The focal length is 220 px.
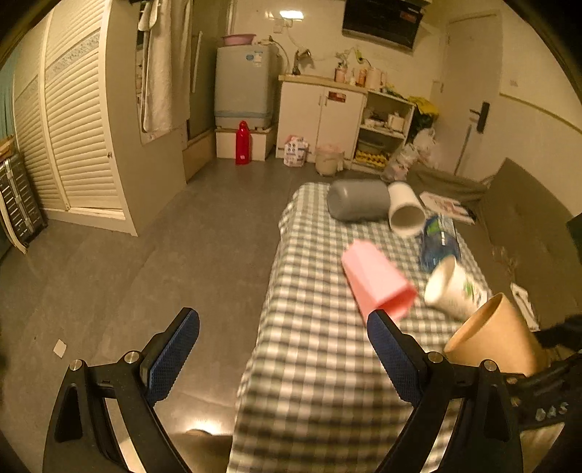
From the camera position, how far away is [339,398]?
0.171 meters

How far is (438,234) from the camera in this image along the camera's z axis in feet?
0.930

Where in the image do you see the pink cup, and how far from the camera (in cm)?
(377,282), 21.3 cm

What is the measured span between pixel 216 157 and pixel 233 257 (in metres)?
1.330

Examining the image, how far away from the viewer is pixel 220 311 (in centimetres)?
80.0

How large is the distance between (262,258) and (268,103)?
4.628 ft

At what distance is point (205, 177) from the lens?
1598 millimetres

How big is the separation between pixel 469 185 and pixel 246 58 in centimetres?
183.3

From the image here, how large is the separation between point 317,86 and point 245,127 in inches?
27.84

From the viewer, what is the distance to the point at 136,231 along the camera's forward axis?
102.3 cm

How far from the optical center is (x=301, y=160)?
72.97 inches

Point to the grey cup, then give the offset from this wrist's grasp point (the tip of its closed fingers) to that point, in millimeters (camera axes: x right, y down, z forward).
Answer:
[357,200], offset (124, -115, 218)

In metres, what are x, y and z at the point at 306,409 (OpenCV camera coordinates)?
(0.022, 0.143, 0.163)

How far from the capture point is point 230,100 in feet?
5.113

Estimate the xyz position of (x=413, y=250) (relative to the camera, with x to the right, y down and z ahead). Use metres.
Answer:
(0.231, 0.002, 0.347)

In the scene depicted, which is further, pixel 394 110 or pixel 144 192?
pixel 394 110

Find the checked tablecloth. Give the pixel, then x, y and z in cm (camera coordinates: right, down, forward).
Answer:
(312, 364), at (2.9, 11.2, 19.7)

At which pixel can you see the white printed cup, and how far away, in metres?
[454, 287], 0.212 metres

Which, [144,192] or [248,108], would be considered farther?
[248,108]

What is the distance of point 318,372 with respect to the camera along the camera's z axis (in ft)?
0.625

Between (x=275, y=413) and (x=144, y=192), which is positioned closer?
(x=275, y=413)
